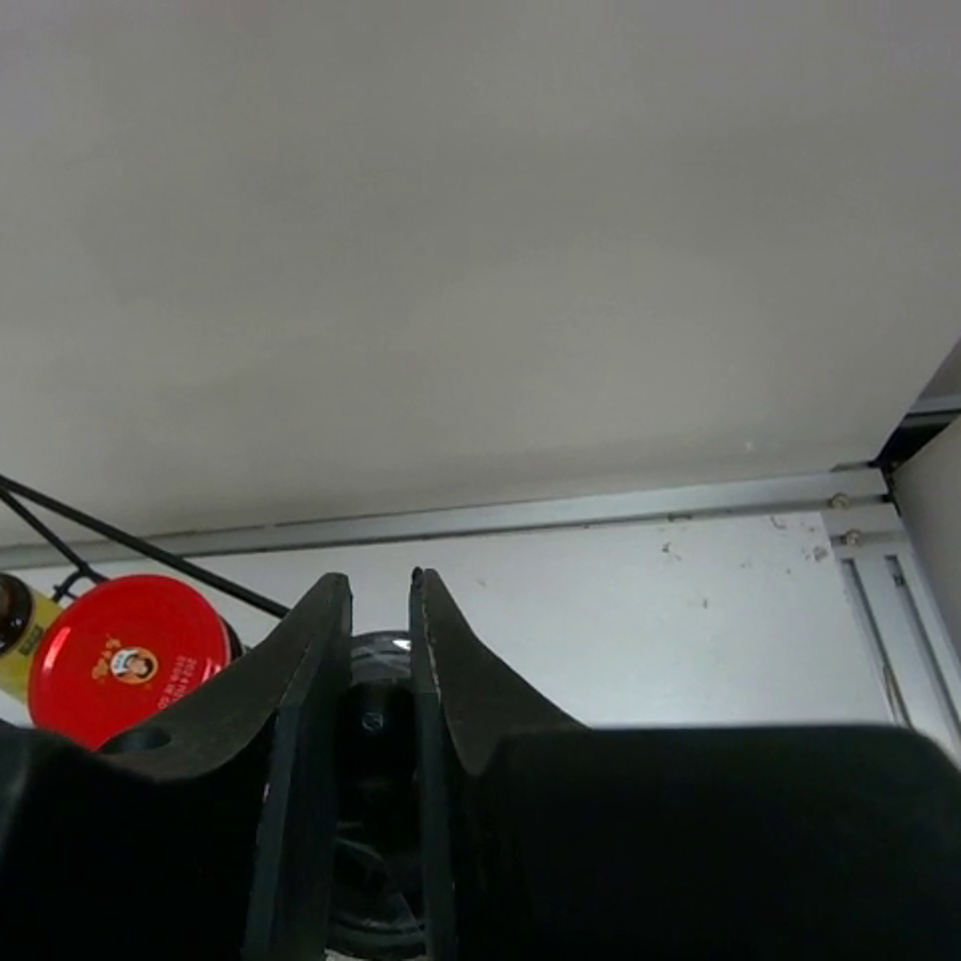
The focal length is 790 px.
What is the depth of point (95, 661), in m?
0.26
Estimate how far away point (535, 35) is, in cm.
30.2
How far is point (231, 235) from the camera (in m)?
0.38
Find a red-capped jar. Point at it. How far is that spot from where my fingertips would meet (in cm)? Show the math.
Where the fingertips would meet: at (382, 589), depth ~ 14.9 cm
Red-capped jar: at (141, 639), depth ~ 25.8 cm
Ahead = object depth - fingertip depth = 25.8 - 14.9 = 10.9 cm
Right of the fingertips ~ -8.3 cm
Down from the fingertips ~ 3.1 cm
Total distance = sqrt(ahead**2 + right**2 + down**2) = sqrt(10.9**2 + (-8.3)**2 + 3.1**2) = 14.0 cm
